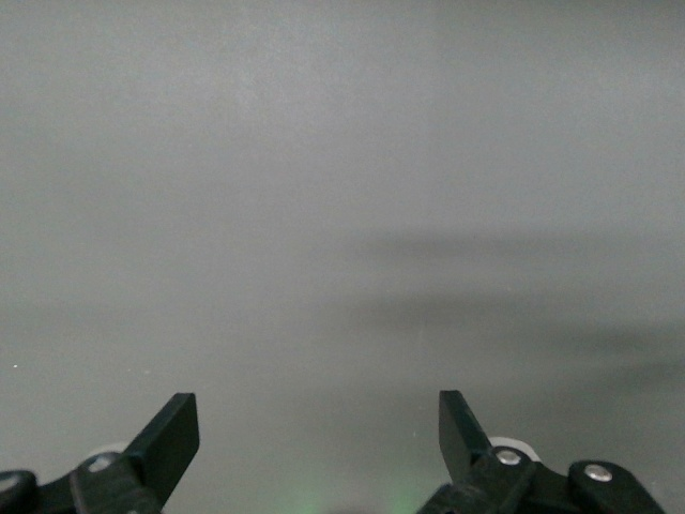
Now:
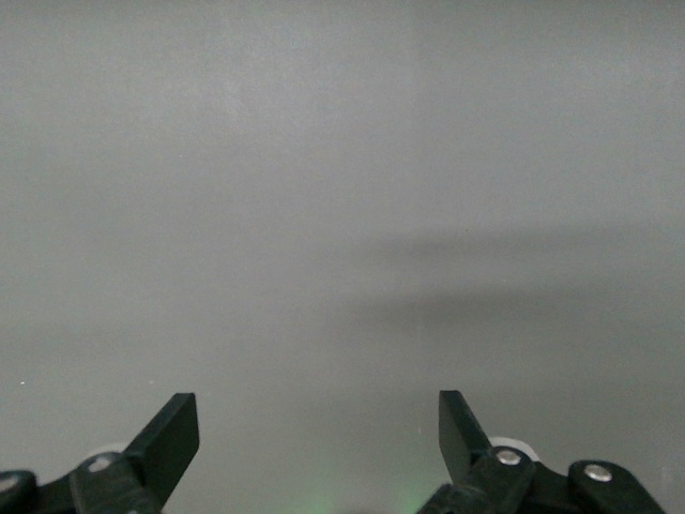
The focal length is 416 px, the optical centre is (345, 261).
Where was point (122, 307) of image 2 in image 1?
[121, 296]
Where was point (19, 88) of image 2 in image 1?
[26, 66]
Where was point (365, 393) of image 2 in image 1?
[363, 394]
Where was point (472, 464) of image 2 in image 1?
on the gripper
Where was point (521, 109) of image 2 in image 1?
[538, 118]
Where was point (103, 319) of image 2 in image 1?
[101, 306]
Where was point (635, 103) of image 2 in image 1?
[652, 118]
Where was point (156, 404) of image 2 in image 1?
[151, 394]
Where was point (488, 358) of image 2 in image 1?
[488, 365]
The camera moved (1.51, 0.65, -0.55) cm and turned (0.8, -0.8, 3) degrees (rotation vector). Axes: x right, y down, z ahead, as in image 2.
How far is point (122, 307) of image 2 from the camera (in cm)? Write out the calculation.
In image 1: (121, 296)
Lens distortion: small
Without the rotation = (121, 296) rotated by (-0.8, 0.8, -3) degrees = (130, 313)
Disparity in x = 130 - 122 = 8 px, too small to triangulate
Depth by eye ≈ 55.8 cm
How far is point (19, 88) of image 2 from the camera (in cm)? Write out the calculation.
In image 1: (26, 66)
Lens distortion: small
Without the rotation = (26, 66) rotated by (-0.8, 0.8, -3) degrees = (28, 92)
Disparity in x = 28 - 19 = 9 px, too small to triangulate
Depth by eye ≈ 48.5 cm
